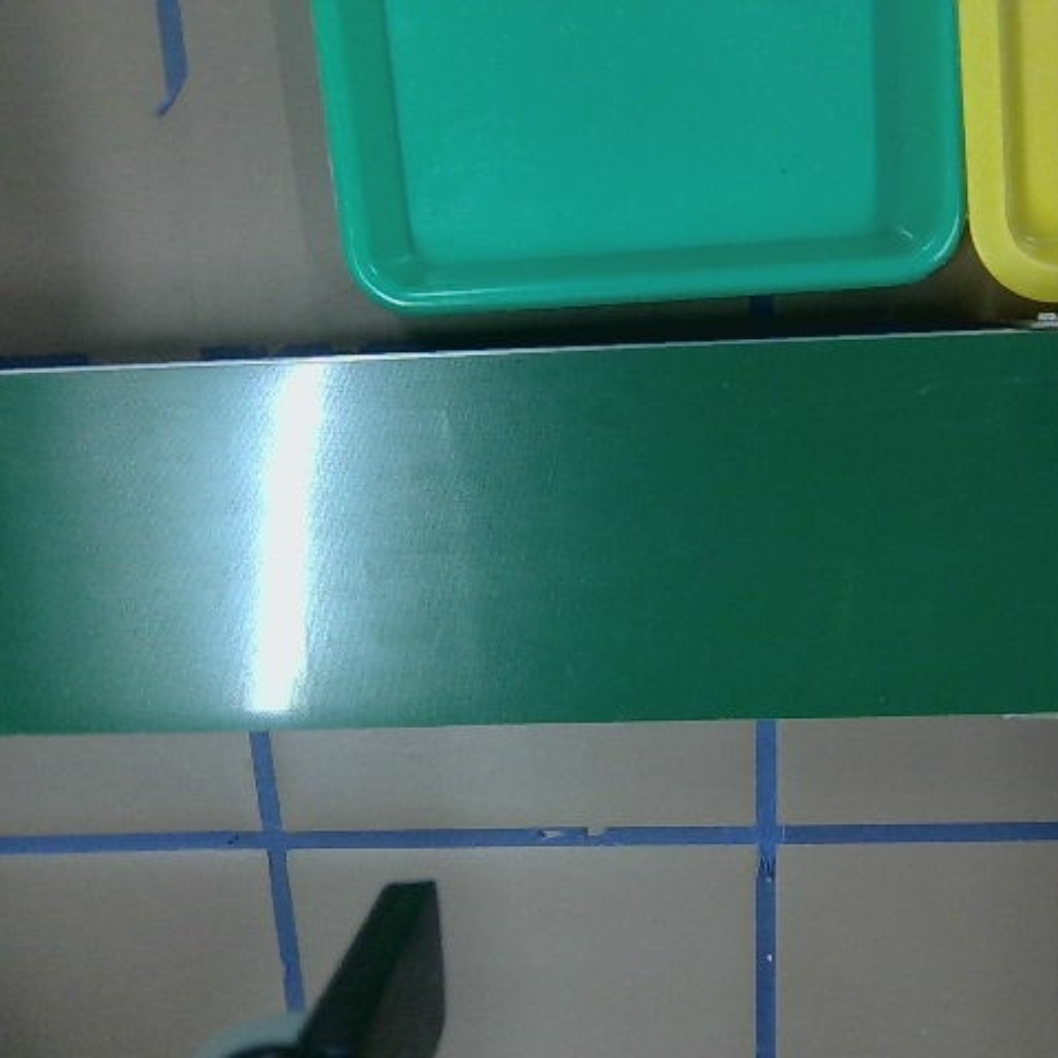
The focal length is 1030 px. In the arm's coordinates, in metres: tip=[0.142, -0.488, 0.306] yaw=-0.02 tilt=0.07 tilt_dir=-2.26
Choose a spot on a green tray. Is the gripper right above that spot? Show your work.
Green tray: at (541, 155)
Spot straight below the gripper: (729, 573)
Offset right in the image ≈ -0.075 m
Offset up in the image ≈ 0.168 m
Image right, in the arm's axes = (cos(yaw), sin(yaw)) = (cos(-0.02), sin(-0.02)) = (1.000, -0.020)
Image up, in the arm's axes = (-sin(yaw), cos(yaw)) = (0.020, 1.000)
Move = offset right * image right + offset up * image up = -0.075 * (1.000, -0.020) + 0.168 * (0.020, 1.000) = (-0.072, 0.170) m
New position = tip + move = (0.142, -0.488) + (-0.072, 0.170) = (0.070, -0.318) m
Length of the move = sqrt((-0.072)^2 + 0.170^2) = 0.185 m
Lined up (within 0.02 m)? 0.185 >= 0.02, so no
